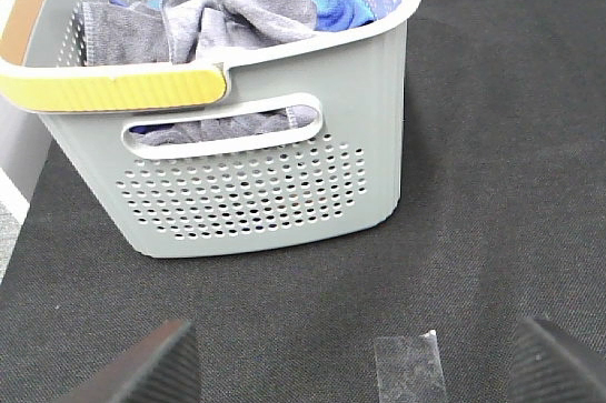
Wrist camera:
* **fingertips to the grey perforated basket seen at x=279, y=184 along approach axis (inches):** 10
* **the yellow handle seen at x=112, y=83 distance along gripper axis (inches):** 8
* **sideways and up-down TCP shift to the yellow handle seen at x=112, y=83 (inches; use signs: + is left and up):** 5, 1
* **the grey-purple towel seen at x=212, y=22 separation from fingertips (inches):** 16
